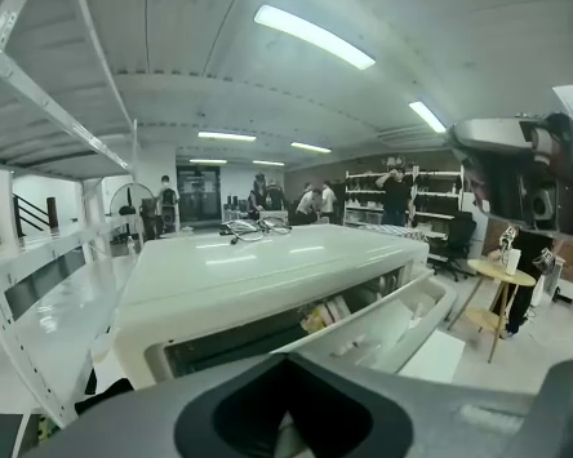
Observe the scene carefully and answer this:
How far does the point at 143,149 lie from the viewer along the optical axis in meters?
4.198

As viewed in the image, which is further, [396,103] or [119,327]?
[396,103]

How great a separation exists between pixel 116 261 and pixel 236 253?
79.27 inches

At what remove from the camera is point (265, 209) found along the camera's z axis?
10.923 ft

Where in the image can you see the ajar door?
(385, 327)

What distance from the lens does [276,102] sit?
325.4 centimetres

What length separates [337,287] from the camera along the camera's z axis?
0.169 m

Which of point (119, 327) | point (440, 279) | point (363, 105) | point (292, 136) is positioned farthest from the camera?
point (292, 136)

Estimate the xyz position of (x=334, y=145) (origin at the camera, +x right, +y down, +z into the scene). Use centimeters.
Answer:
(129.5, -228.9, 509.2)

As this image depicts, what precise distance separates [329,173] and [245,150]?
7.769 ft

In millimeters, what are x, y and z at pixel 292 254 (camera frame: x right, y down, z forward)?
(7, 29, 217)

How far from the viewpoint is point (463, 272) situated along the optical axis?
2.722 meters

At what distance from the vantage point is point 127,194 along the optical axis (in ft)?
7.197

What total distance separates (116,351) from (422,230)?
4718 millimetres

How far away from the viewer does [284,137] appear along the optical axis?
5.027 m

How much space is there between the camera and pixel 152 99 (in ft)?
8.698

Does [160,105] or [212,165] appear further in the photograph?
[212,165]

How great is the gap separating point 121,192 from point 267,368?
310.3cm
